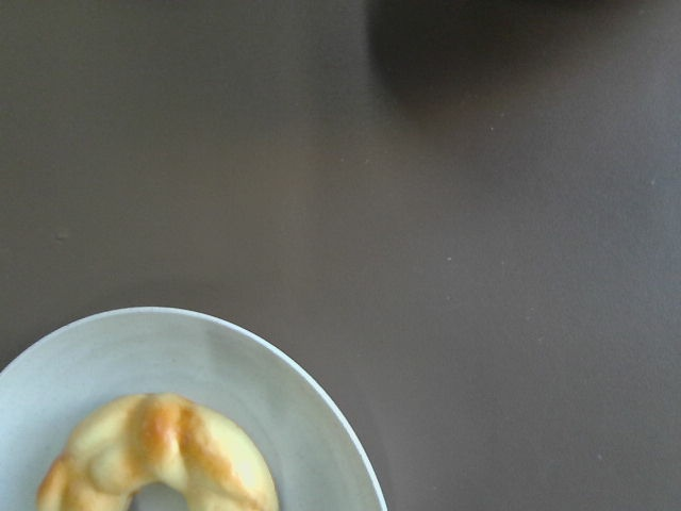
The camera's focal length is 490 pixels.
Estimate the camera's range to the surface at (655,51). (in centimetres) ~20.0 centimetres.
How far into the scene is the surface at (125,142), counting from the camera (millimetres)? ~244 millimetres.
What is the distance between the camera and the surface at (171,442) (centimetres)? ~19.6 centimetres.
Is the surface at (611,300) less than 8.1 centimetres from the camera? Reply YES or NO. NO.
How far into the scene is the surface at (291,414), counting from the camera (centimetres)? ~20.7 centimetres.
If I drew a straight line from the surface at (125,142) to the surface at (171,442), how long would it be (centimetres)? ~14.5 centimetres.
